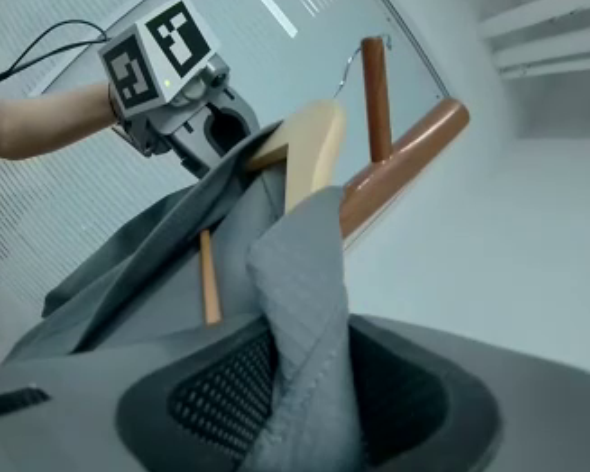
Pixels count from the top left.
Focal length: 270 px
- Please tell me the depth of the surface at (295, 15) as seen from the camera. Round it. Write numbers in words.
- Sixty-six centimetres.
- How far are the surface at (212, 76) and the surface at (280, 404) from each other? Round it. Write numbers in words.
- Twenty-six centimetres.
- Of the surface at (536, 9) and the surface at (280, 404), which lies nearer to the camera?
- The surface at (280, 404).
- How far is the surface at (67, 244) from where the picture was taken? Round it. Write numbers in words.
- Seventy-two centimetres.
- Is the gap between the camera and the surface at (212, 76) smaller than 36 centimetres? Yes or no?
- Yes.
- Camera-to-surface at (197, 132) range? Round it. Write numbers in words.
- Twenty-four centimetres.
- Does the surface at (500, 15) sit beyond the 40 centimetres mark from the camera? Yes or no?
- Yes.
- Based on this photo, what's the distance between the surface at (197, 132) and the surface at (295, 15)? Round it. Write numbers in words.
- Seventy-one centimetres.
